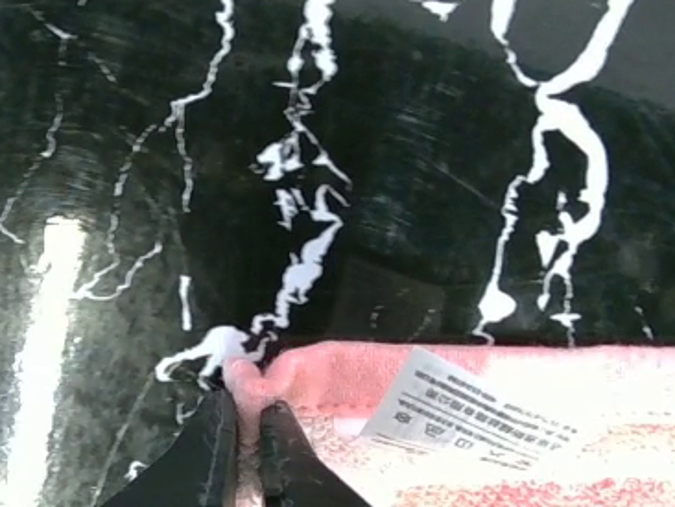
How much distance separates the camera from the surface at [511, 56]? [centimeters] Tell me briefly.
Estimated at 14.3 cm.
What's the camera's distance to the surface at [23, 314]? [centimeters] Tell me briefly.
The surface at [23, 314] sits about 14.0 cm away.
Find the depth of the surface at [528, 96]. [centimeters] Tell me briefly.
Estimated at 14.5 cm.
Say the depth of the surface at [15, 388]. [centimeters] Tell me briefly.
14.3 cm.
